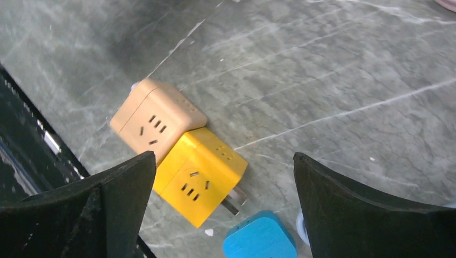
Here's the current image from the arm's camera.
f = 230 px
Jaw opening for the yellow block at pixel <201, 167>, in inches?
about 2.3 inches
How far is the yellow block at pixel <201, 167> from where the picture was taken, in inches?
about 7.4 inches
